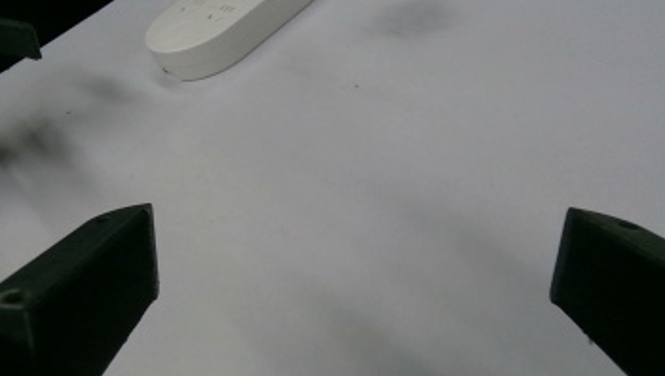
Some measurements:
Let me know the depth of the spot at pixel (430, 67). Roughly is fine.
The camera is 27 cm from the spot at pixel (430, 67).
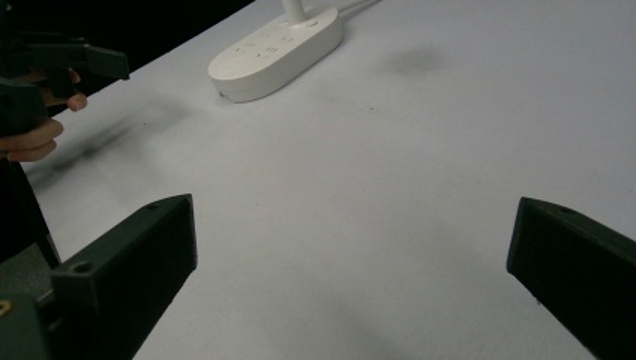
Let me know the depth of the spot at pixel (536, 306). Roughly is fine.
The camera is 15 cm from the spot at pixel (536, 306).
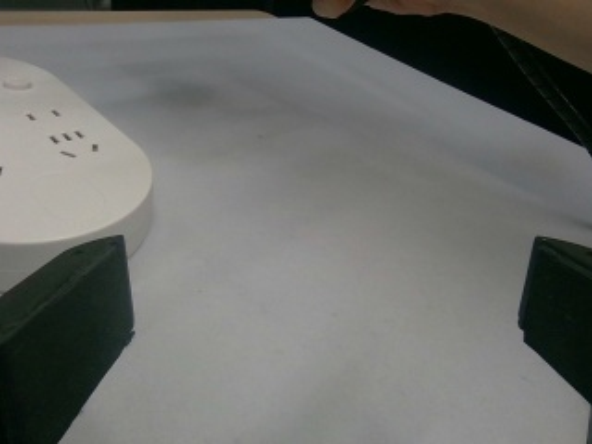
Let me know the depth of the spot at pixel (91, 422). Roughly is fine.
The camera is 14 cm from the spot at pixel (91, 422).
